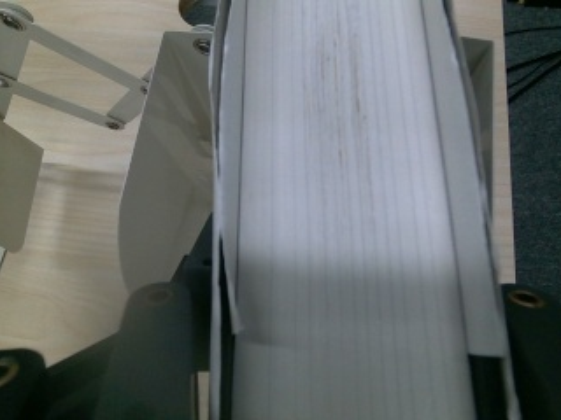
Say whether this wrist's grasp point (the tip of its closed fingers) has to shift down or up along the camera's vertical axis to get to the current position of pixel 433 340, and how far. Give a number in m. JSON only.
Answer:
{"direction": "down", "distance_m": 0.017}

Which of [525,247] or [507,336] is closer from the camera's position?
[507,336]

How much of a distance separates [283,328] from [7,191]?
0.244 meters

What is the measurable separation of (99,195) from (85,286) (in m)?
0.066

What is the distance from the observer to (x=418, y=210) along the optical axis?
7.3cm

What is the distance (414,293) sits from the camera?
6.9cm

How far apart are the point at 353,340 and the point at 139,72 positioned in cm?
30.2

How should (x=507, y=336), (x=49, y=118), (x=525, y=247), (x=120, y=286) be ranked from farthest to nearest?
(x=525, y=247) → (x=49, y=118) → (x=120, y=286) → (x=507, y=336)

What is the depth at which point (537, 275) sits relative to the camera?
87.5 centimetres

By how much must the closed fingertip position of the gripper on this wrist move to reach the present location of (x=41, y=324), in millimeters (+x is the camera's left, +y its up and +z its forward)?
(174, -72, 148)

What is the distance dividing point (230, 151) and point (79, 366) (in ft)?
0.153

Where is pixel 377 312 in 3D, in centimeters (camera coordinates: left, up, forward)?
(-1.8, -1.8, 6.8)

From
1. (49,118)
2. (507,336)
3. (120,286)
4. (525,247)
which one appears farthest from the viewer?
(525,247)

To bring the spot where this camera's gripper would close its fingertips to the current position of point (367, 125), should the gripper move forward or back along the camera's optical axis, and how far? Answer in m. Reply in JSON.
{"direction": "back", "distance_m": 0.035}

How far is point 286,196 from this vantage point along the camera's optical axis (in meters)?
0.074

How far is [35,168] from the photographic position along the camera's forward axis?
266 millimetres

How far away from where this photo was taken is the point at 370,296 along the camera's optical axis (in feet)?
0.227

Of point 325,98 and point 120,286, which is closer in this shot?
point 325,98

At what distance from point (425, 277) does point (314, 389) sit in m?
0.028

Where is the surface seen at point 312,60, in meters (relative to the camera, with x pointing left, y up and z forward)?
(-0.007, 0.032, 0.082)

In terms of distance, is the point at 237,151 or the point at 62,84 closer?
the point at 237,151

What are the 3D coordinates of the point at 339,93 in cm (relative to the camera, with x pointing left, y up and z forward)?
(-1.2, 2.5, 8.0)

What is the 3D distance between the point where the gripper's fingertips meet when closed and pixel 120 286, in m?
0.201

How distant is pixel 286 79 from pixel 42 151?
25.6 cm

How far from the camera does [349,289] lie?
7.0cm

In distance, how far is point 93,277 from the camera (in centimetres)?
26.7

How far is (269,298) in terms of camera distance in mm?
70
